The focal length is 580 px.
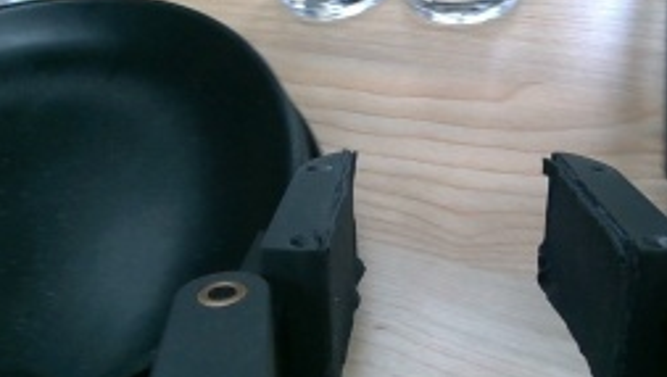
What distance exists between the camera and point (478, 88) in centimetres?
21.9

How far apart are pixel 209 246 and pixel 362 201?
0.052 m

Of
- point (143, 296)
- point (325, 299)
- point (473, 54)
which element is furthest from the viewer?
point (473, 54)

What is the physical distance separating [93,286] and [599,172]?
0.161m

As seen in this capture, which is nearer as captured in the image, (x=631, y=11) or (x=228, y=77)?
(x=228, y=77)

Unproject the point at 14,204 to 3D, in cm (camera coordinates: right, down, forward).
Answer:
(-11.1, 0.5, 21.6)

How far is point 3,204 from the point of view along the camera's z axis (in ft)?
0.712

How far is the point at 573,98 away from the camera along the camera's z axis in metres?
0.206

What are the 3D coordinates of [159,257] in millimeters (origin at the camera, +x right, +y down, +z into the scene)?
(-55, 22, 192)

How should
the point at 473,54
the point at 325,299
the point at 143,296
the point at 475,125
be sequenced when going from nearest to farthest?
1. the point at 325,299
2. the point at 143,296
3. the point at 475,125
4. the point at 473,54

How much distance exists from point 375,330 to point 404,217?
40 mm

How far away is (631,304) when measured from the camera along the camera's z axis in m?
0.069

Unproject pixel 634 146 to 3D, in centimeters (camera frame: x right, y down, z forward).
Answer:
(10.4, -1.5, 18.7)

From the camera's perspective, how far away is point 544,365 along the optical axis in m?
0.152

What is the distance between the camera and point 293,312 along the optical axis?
76mm

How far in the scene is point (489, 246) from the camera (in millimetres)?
177

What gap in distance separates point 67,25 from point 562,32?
0.653 ft

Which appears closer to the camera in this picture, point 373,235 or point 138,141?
point 373,235

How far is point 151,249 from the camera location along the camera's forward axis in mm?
195

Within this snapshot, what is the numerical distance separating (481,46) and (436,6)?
2.7cm

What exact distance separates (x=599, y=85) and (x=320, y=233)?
172 millimetres

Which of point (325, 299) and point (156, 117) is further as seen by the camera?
point (156, 117)

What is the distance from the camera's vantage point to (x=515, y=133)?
0.662 ft
